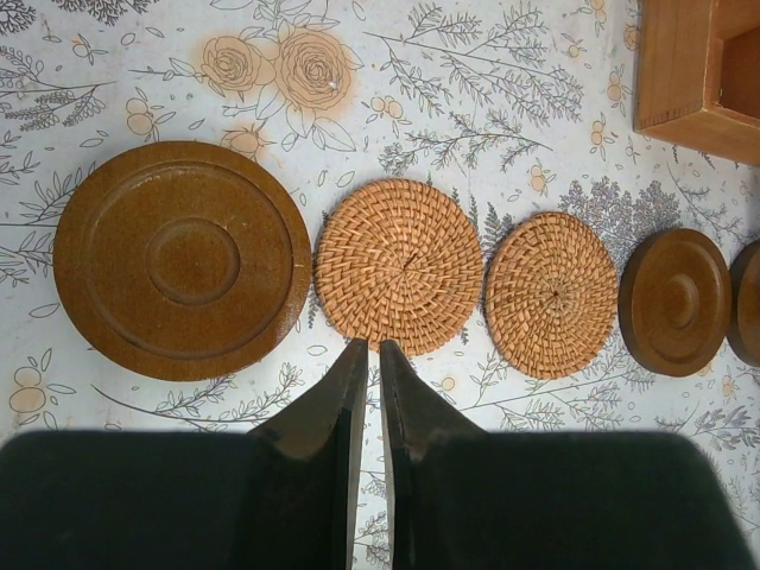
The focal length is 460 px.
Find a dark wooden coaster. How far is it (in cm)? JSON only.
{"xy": [183, 255], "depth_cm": 21.1}
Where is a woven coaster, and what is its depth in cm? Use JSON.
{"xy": [399, 258], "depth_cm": 25.2}
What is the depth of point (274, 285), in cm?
22.3
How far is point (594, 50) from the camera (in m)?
0.308
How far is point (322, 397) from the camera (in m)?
0.097
